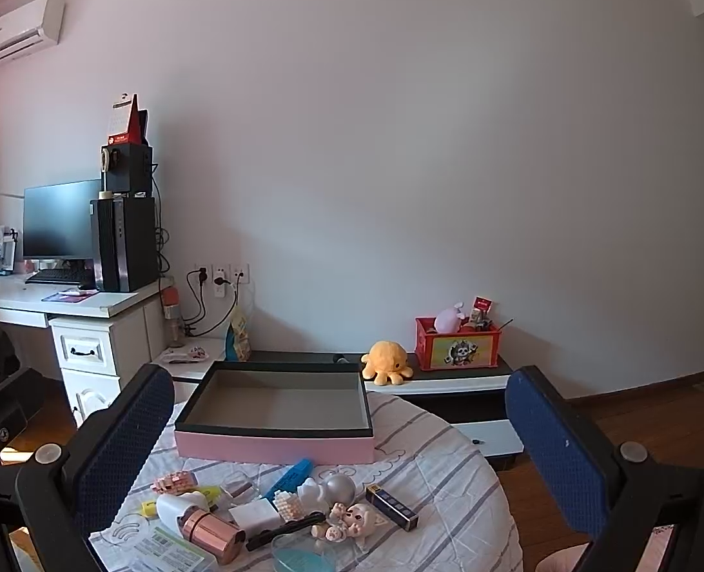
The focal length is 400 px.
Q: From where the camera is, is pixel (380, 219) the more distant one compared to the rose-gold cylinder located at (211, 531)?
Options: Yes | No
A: Yes
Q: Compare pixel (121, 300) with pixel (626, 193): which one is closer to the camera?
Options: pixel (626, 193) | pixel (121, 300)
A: pixel (121, 300)
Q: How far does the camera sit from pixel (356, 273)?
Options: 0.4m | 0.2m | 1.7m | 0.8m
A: 1.7m
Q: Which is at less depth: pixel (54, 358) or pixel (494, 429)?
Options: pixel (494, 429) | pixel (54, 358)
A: pixel (494, 429)
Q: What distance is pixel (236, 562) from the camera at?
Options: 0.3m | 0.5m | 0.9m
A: 0.3m
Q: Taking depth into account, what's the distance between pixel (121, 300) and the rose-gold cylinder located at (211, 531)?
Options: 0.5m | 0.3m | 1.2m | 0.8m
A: 1.2m
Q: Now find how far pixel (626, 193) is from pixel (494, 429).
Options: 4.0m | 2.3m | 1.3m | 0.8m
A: 1.3m
